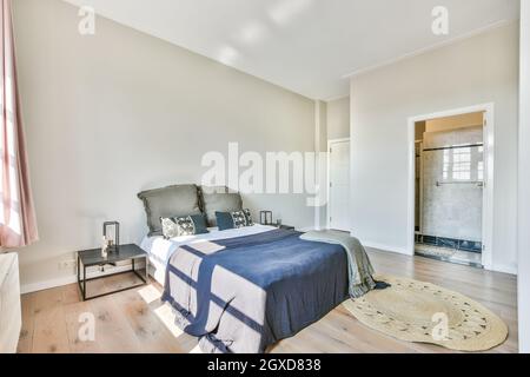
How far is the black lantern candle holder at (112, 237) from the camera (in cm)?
299.0
